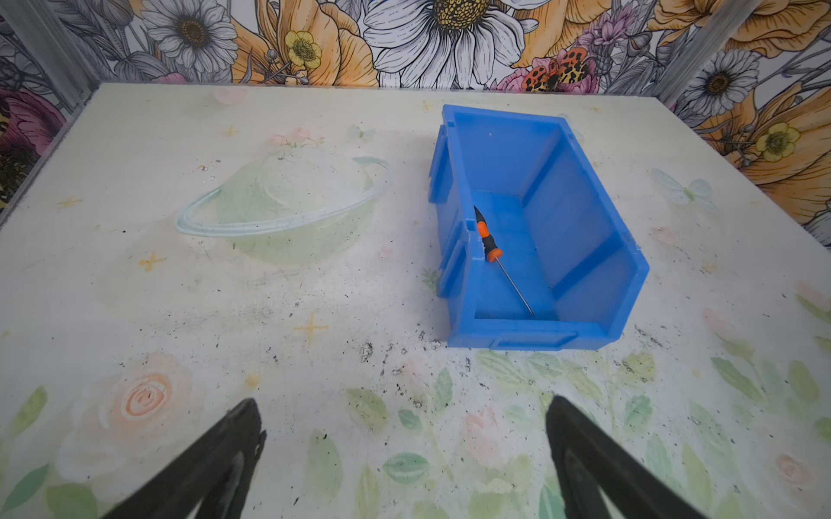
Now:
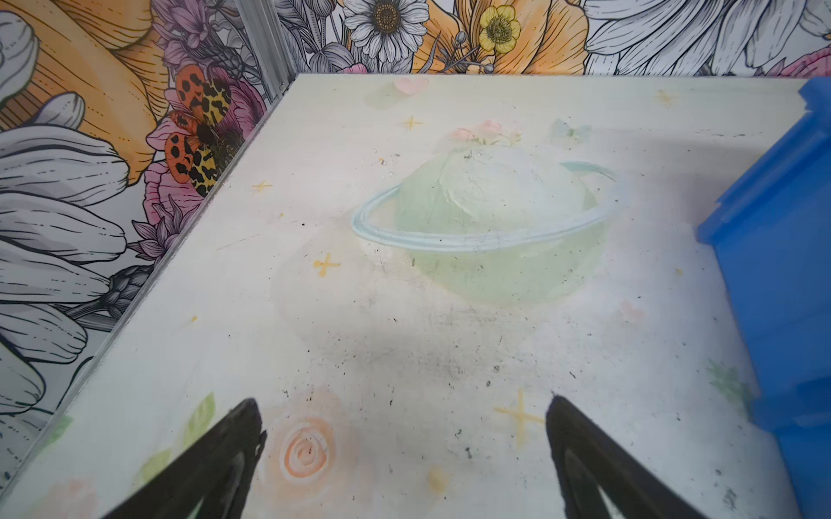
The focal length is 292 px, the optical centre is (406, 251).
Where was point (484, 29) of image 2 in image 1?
[291, 48]
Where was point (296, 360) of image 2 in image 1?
[129, 339]
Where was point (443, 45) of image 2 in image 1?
[258, 60]
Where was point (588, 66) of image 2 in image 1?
[380, 81]
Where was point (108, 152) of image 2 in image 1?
out of view
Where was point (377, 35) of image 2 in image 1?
[188, 47]
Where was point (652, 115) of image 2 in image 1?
[417, 119]
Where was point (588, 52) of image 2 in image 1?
[377, 70]
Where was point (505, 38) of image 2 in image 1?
[310, 56]
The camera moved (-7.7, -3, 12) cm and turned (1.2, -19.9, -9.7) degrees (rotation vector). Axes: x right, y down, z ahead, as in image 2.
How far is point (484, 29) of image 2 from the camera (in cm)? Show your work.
Same point in image 1: (291, 48)
Lens distortion: small, but non-square pixels can throw off triangulation
Depth ~ 43.7 cm
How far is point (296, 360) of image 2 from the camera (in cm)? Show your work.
Same point in image 1: (129, 339)
Lens distortion: small
Corrected for the turn = (129, 339) rotated by (-1.2, 19.9, 9.7) degrees = (269, 296)
Disparity in y = 296 - 360 = -64 px
Pixels from centre = 296 - 251 = 45 px
Depth = (focal length * move down - pixels from centre * move ahead) / disparity = (292 * (-3) - 45 * 12) / (-64) = (-876 - 540) / (-64) = -1416 / (-64) = 22.1 cm
